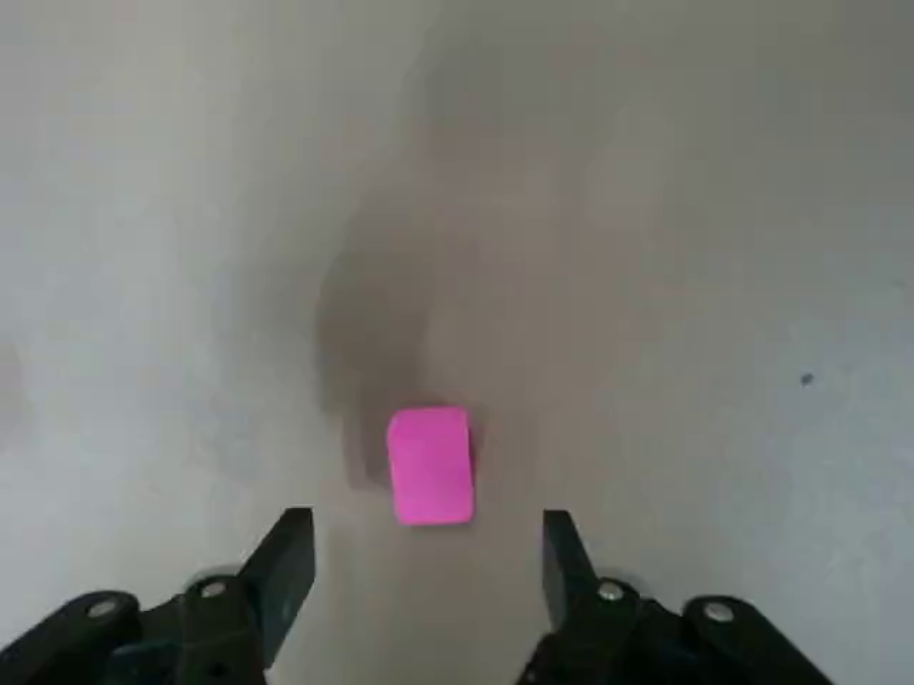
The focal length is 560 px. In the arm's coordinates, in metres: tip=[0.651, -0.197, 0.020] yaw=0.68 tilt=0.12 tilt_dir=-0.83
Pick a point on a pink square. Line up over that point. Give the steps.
Pink square: at (426, 438)
Spot straight below the gripper: (432, 512)
Gap right in the image ≈ -0.001 m
Gap up in the image ≈ 0.023 m
Image right, in the arm's axes = (cos(yaw), sin(yaw)) = (cos(0.68), sin(0.68)) = (0.778, 0.629)
Image up, in the arm's axes = (-sin(yaw), cos(yaw)) = (-0.629, 0.778)
Move = gap right × image right + gap up × image up = -0.001 × (0.778, 0.629) + 0.023 × (-0.629, 0.778) = (-0.015, 0.017) m
Goal = tip + move = (0.651, -0.197) + (-0.015, 0.017) = (0.636, -0.180) m
Length of the move = √((-0.015)² + 0.017²) = 0.023 m
Lined up already (within 0.02 m)? 0.023 ≥ 0.02, so no
